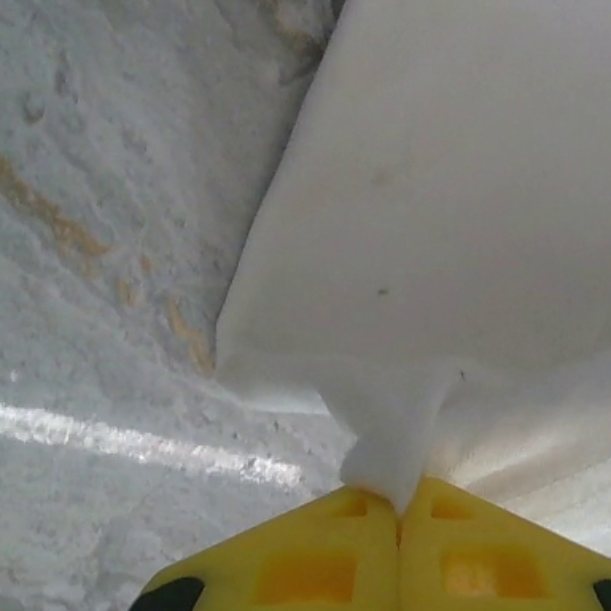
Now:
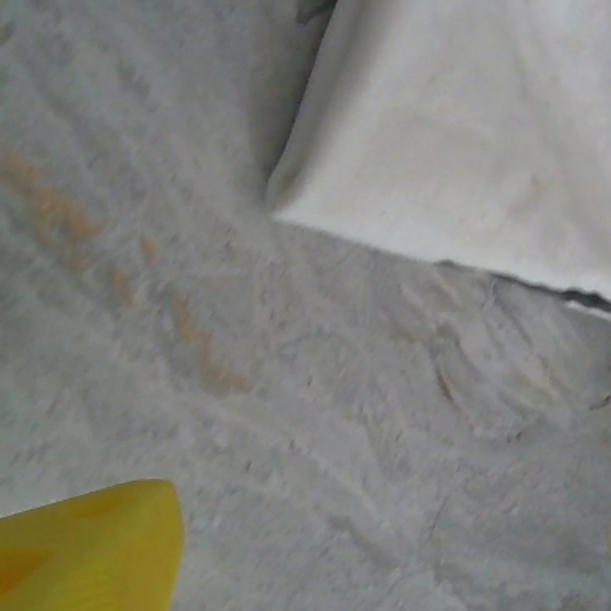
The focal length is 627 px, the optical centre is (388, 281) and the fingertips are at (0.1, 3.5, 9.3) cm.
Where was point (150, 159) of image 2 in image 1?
[148, 198]
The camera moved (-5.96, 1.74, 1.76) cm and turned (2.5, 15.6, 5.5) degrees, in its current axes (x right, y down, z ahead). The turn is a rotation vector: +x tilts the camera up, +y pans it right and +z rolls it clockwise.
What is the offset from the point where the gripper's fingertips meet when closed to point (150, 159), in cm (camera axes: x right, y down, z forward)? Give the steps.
In image 1: (148, 198)
Lens distortion: small
Without the rotation = (148, 198) rotated by (-2.5, -15.6, -5.5) degrees = (-82, 251)
Parallax in x = -82 − 150 = -232 px
Pixels from centre = -82 − 388 = -470 px
Depth = (focal length × move right − pixels from centre × move ahead) ÷ parallax = (627 × (-5.96) − (-470) × 1.76) ÷ (-232) = (-3736.92 − (-827.2)) ÷ (-232) = -2909.72 ÷ (-232) = 12.5 cm
Right of the camera = (x − centre x) × depth ÷ focal length = (150 − 388) × 12.5 ÷ 627 = -4.7 cm
Down from the camera = (y − centre y) × depth ÷ focal length = (159 − 281) × 12.5 ÷ 627 = -2.4 cm
From the fingertips = (right, down, depth) − fingertips = (-4.7, -2.4, 12.5) − (0.1, 3.5, 9.3) = (-4.8, -5.9, 3.2) cm
If I closed now, would that point be between the fingertips? no
